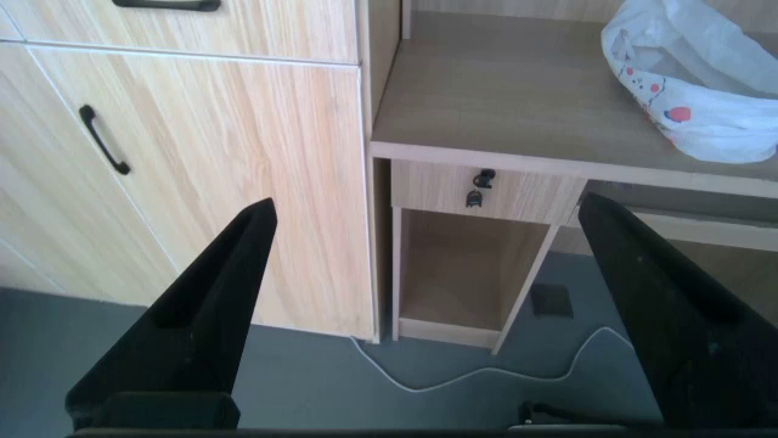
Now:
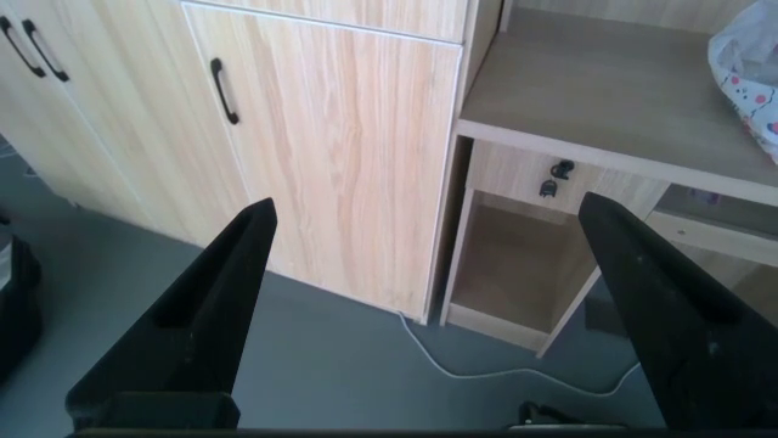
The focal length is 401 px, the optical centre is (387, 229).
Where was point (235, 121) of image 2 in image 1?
[125, 170]
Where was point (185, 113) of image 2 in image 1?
[64, 168]
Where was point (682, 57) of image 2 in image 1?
[580, 48]
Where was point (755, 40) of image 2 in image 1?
[640, 29]
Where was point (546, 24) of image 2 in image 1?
[448, 27]
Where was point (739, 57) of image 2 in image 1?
[630, 44]
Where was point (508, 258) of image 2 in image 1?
[450, 260]
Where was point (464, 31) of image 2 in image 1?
[359, 50]
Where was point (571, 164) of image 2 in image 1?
[492, 173]
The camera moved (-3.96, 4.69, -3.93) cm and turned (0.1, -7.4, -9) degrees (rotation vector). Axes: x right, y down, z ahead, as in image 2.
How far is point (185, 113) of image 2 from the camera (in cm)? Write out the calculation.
Same point in image 1: (64, 168)
Lens distortion: small
With the camera's turn undone = (64, 168) rotated by (-0.1, 7.4, 9) degrees = (153, 132)
Parallax in x = 153 − 185 = -32 px
Pixels from centre = 153 − 387 = -234 px
Depth = (focal length × move right − pixels from centre × move ahead) / parallax = (401 × (-3.96) − (-234) × (-3.93)) / (-32) = (-1587.96 − 919.62) / (-32) = -2507.58 / (-32) = 78.4 cm
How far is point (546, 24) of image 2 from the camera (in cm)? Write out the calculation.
Same point in image 1: (448, 27)
Lens distortion: small
With the camera's turn undone = (448, 27) rotated by (-0.1, 7.4, 9) degrees = (534, 38)
Parallax in y = 38 − 24 = 14 px
Pixels from centre = 38 − 229 = -191 px
Depth = (focal length × move down − pixels from centre × move ahead) / parallax = (401 × 4.69 − (-191) × (-3.93)) / 14 = (1880.69 − 750.63) / 14 = 1130.06 / 14 = 80.7 cm
